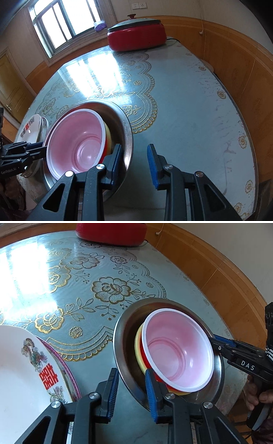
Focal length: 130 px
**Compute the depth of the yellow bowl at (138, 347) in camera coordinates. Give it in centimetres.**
13.3 cm.

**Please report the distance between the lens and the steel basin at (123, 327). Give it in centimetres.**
14.2 cm.

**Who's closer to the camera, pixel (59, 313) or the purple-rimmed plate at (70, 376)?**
The purple-rimmed plate at (70, 376).

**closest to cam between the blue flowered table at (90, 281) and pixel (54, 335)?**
Pixel (54, 335).

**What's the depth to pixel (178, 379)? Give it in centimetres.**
16.2 cm.

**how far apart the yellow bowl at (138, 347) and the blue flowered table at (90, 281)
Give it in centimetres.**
20.7 cm.

